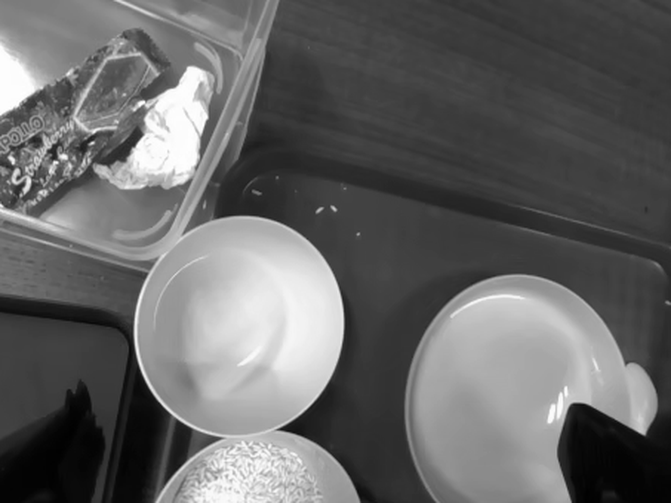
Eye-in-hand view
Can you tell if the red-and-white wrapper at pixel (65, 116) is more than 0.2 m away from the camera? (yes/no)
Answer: yes
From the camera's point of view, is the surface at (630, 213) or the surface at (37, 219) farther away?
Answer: the surface at (630, 213)
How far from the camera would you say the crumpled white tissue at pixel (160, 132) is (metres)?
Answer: 0.293 m
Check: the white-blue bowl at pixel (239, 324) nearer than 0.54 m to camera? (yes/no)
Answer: yes
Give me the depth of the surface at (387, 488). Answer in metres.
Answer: 0.323 m
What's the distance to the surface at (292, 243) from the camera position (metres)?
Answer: 0.289 m
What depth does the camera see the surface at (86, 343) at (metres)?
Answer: 0.288 m
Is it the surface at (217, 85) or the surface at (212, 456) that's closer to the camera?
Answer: the surface at (212, 456)
